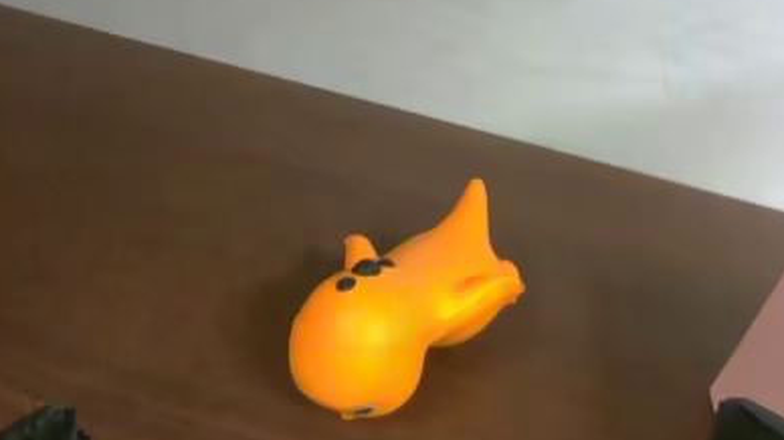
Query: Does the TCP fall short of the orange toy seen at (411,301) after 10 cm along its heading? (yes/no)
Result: yes
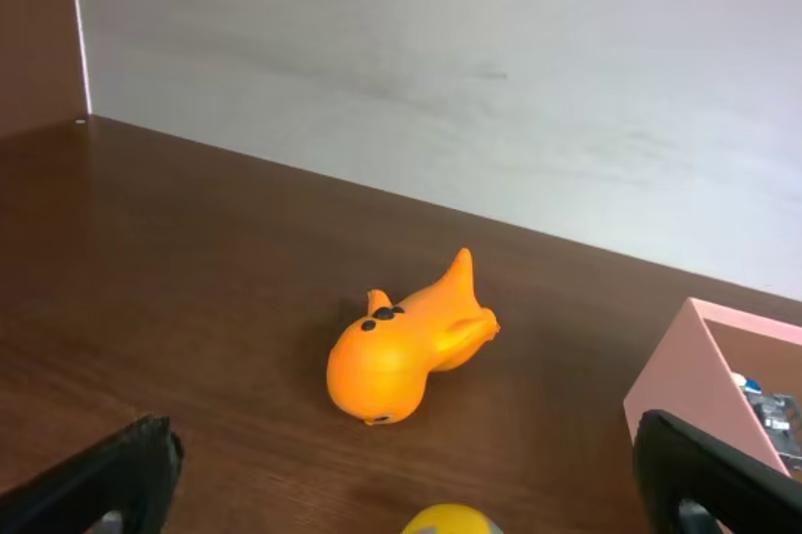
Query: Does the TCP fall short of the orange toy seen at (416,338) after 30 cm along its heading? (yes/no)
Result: no
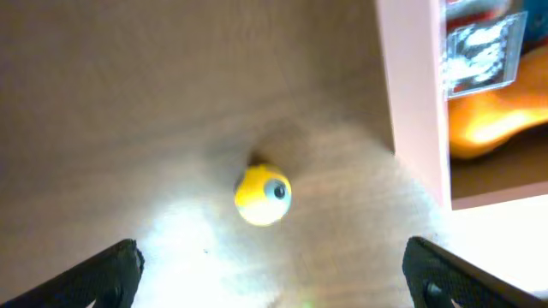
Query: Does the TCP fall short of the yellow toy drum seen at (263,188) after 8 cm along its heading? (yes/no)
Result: yes
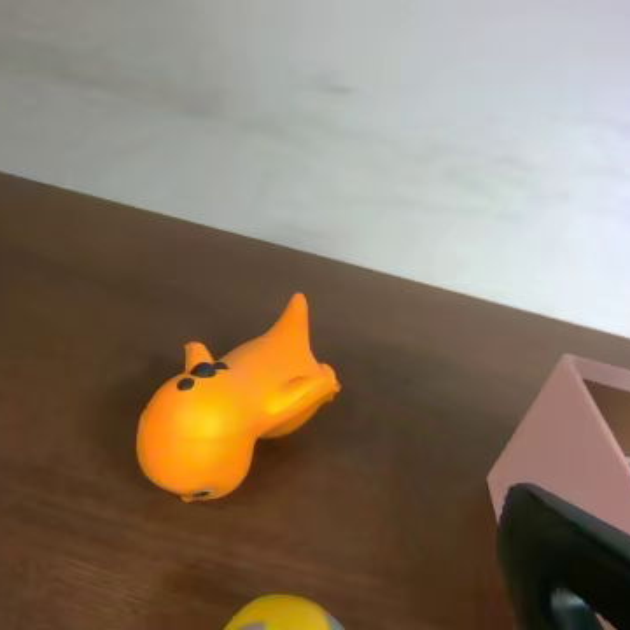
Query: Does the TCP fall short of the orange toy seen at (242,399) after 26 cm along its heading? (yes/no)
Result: no
